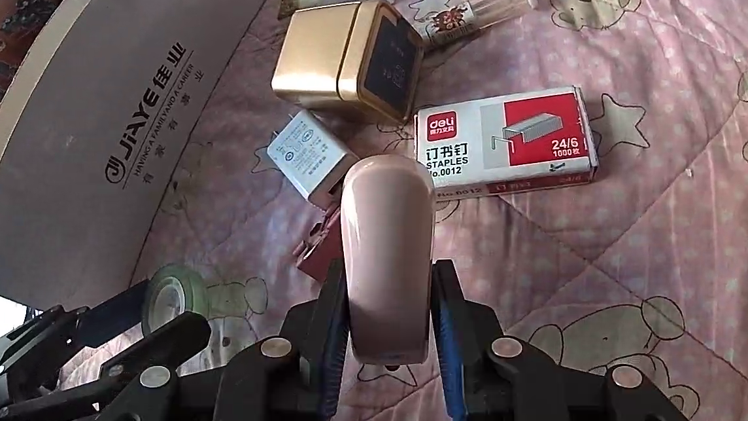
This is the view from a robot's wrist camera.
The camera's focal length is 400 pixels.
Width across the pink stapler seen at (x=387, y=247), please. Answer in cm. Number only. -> 2
